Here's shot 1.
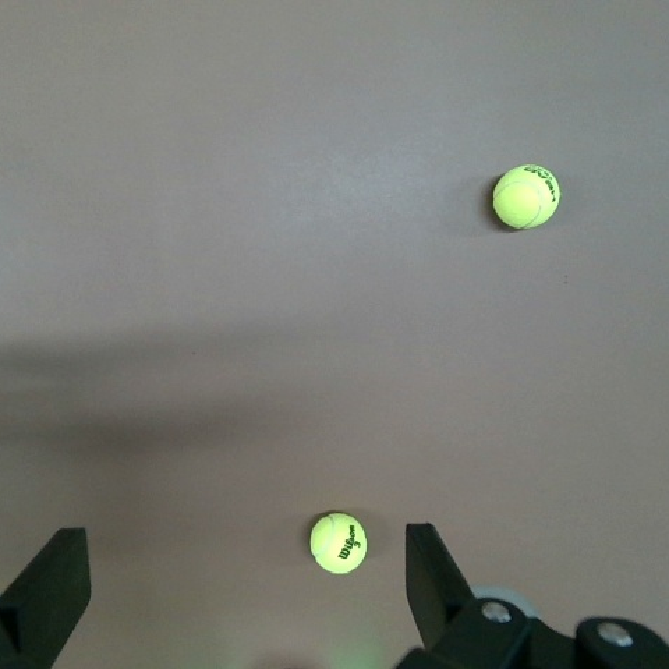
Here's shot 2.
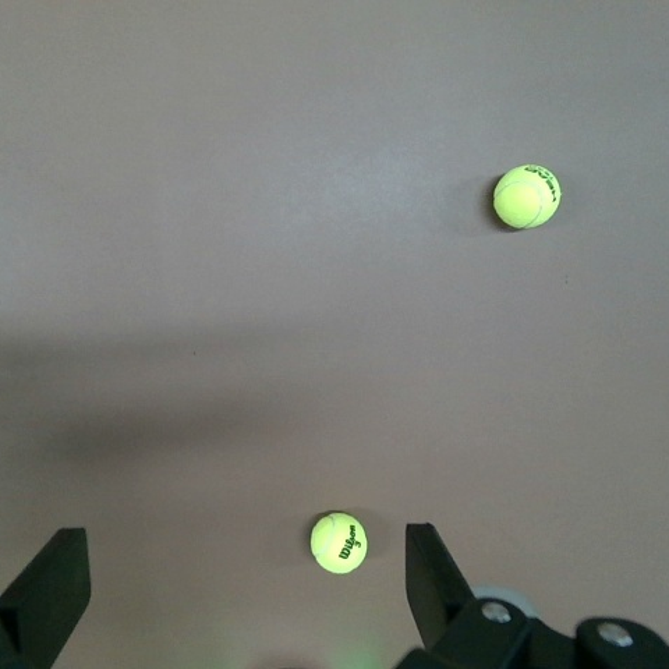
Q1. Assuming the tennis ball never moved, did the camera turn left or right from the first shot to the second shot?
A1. right

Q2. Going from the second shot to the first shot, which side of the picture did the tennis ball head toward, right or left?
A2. right

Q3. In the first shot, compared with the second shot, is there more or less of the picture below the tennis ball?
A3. more

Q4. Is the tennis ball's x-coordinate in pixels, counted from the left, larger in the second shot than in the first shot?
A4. no

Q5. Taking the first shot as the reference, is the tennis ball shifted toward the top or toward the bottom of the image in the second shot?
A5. toward the bottom

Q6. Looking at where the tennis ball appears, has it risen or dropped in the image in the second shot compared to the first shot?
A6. dropped

